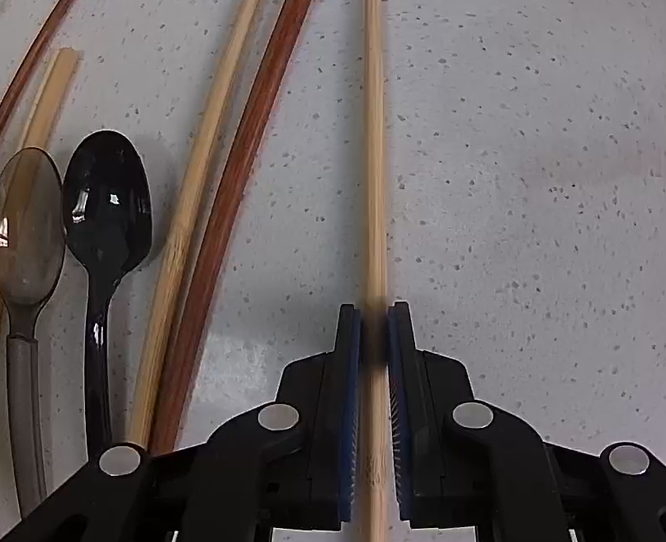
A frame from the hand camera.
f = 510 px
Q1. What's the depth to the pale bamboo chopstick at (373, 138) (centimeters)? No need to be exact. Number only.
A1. 14

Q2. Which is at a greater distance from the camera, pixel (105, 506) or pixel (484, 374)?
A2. pixel (484, 374)

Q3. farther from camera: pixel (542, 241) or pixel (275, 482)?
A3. pixel (542, 241)

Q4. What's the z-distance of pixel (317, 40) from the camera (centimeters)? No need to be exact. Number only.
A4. 14

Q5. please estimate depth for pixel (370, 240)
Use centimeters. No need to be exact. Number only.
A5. 13

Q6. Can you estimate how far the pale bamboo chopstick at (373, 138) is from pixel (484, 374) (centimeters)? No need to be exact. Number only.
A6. 7

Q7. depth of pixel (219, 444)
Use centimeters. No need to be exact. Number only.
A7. 8

